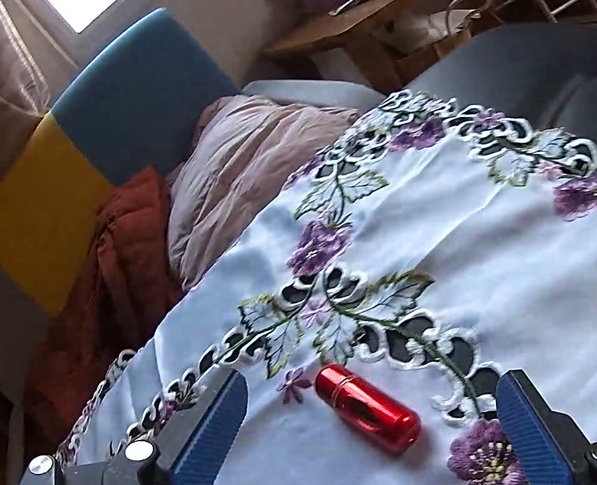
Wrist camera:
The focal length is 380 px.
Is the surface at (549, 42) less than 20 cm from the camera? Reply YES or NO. NO
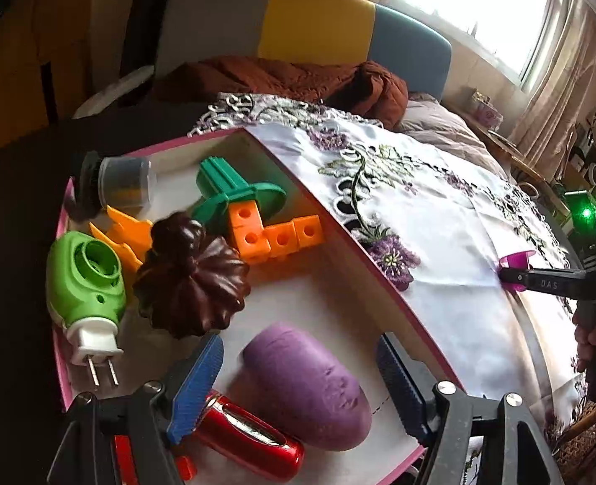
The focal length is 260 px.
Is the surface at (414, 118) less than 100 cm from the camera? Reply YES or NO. YES
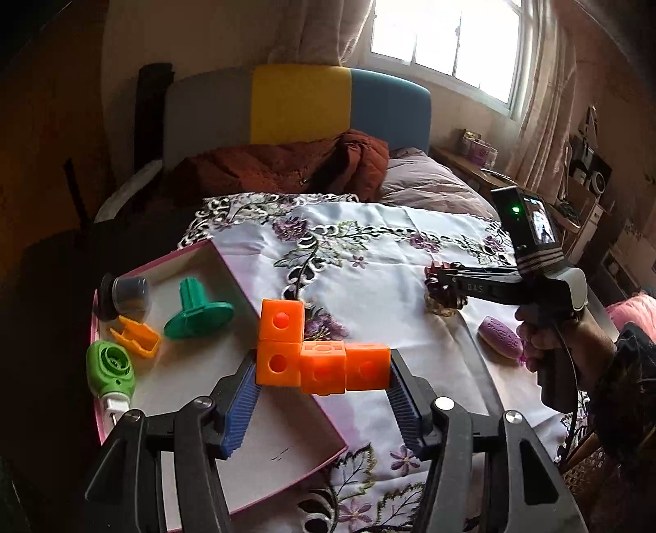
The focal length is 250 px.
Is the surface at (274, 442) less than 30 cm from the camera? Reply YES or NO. YES
